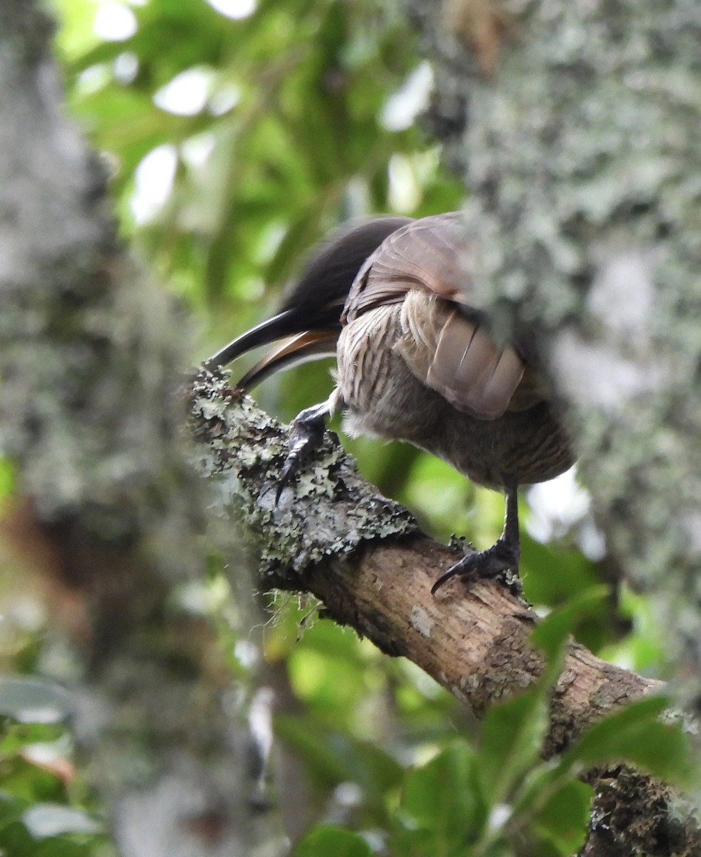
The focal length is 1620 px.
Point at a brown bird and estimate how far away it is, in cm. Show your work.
Pixel: (416, 363)
Edge pixels: (313, 258), (532, 481)
Size in the image = √((532 - 313)² + (481 - 258)²) = 313 px
True size ≈ 11.5 cm
Distance = focal length × true size / size in the image = 1620 × 11.5 / 313 = 59.5 cm
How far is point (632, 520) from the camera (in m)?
0.323
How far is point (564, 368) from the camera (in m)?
0.332
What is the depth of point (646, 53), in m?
0.332
